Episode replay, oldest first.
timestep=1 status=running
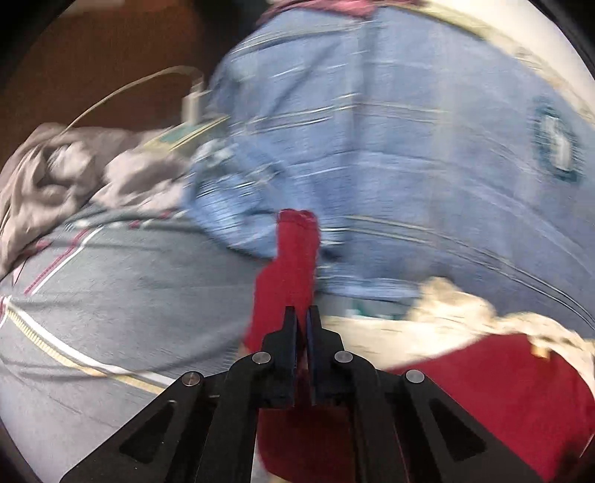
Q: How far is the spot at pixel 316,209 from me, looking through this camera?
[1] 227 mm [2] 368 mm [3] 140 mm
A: 1
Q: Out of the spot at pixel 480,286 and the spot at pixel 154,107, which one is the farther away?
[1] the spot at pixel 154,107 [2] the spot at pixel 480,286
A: 1
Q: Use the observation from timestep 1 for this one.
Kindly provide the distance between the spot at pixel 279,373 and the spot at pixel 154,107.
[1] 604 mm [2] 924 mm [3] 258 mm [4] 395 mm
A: 4
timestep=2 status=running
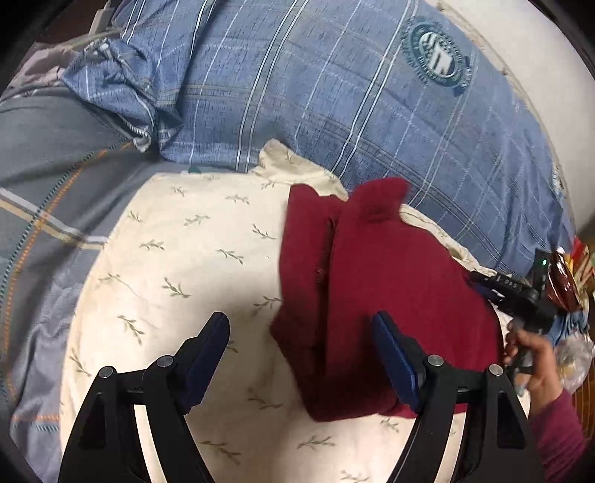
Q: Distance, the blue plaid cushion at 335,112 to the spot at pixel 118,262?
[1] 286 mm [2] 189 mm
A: 1
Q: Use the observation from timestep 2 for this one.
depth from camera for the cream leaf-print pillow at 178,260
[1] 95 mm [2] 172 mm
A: 2
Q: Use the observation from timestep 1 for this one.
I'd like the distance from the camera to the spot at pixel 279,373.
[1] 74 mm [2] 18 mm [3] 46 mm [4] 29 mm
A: 1
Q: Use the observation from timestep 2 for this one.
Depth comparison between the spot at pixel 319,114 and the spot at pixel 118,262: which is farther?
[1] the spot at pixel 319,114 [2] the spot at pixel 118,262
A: 1
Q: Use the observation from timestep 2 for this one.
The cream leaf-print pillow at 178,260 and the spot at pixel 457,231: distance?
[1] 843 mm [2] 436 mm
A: 2
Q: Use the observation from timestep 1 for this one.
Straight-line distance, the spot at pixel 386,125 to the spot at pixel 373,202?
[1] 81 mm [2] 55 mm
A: 1
